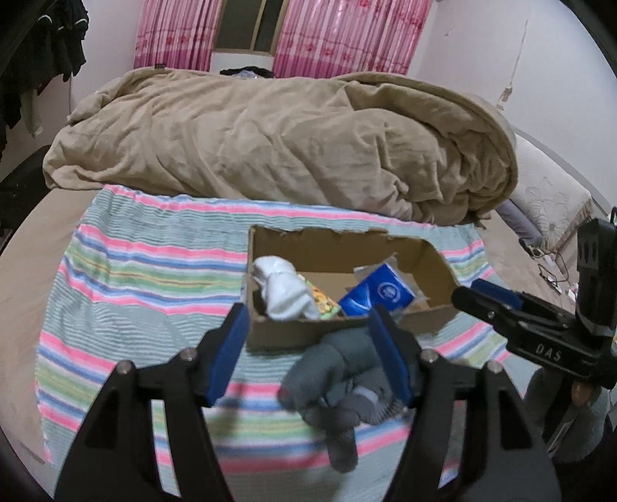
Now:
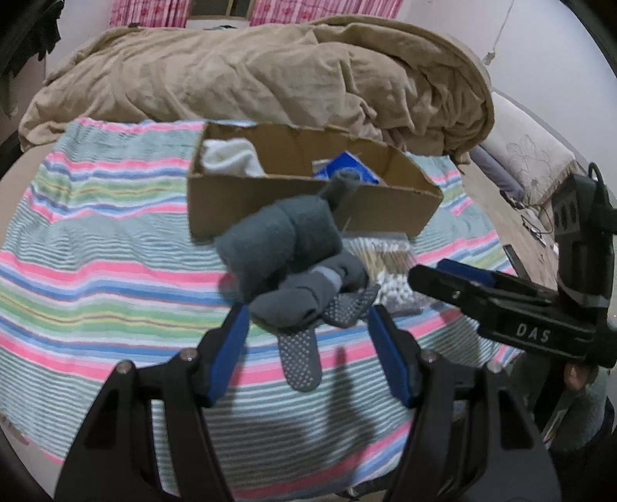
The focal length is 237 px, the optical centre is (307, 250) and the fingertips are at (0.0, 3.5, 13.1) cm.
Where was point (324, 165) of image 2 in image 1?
[364, 273]
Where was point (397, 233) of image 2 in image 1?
[424, 334]
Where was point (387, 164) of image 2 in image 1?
[418, 257]
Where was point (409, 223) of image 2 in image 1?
[435, 323]
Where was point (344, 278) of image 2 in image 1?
[381, 396]
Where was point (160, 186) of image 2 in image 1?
[206, 280]
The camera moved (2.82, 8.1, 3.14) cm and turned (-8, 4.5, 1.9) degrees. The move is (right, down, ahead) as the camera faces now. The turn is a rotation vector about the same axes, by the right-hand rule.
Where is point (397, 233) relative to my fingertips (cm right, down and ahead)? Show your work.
Same point in image 1: (424, 334)
Lens distortion: too large to triangulate
Depth ≈ 24.8 cm
Right of the camera ≈ 10.0 cm
Down from the camera ≈ -1.8 cm
From the fingertips = (right, down, depth) - fingertips = (10.0, -1.8, 24.8) - (0.0, 3.5, 13.1) = (10.0, -5.3, 11.7) cm
If I closed now, would that point be between the fingertips? no
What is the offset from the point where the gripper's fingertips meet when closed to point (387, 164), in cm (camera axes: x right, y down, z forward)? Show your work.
Same point in image 1: (418, 257)
Lens distortion: too large to triangulate
Depth ≈ 31.5 cm
Right of the camera ≈ 11.7 cm
Down from the camera ≈ -12.4 cm
From the fingertips = (right, down, depth) - fingertips = (11.7, -12.4, 31.5) - (0.0, 3.5, 13.1) = (11.7, -15.9, 18.4) cm
If I closed now, would that point be between the fingertips? no
